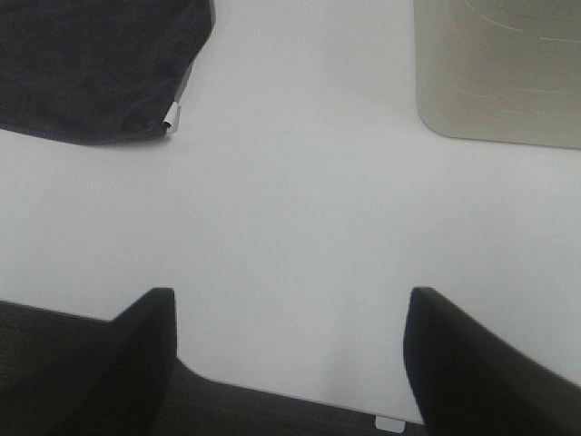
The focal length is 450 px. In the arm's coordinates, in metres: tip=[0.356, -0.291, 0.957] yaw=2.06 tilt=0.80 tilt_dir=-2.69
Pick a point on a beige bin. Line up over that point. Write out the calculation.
Beige bin: at (499, 61)
Where the gripper would land: (270, 376)
Offset right in the image ≈ 0.147 m
Offset up in the image ≈ 0.190 m
Image right, in the arm's axes = (cos(yaw), sin(yaw)) = (cos(2.06), sin(2.06)) = (-0.470, 0.883)
Image up, in the arm's axes = (-sin(yaw), cos(yaw)) = (-0.883, -0.470)
Move = offset right × image right + offset up × image up = 0.147 × (-0.470, 0.883) + 0.190 × (-0.883, -0.470) = (-0.237, 0.041) m
Goal = tip + move = (0.356, -0.291) + (-0.237, 0.041) = (0.119, -0.250) m
Distance to move = √((-0.237)² + 0.041²) = 0.241 m
Lined up before moving (within 0.02 m)? 0.241 ≥ 0.02, so no
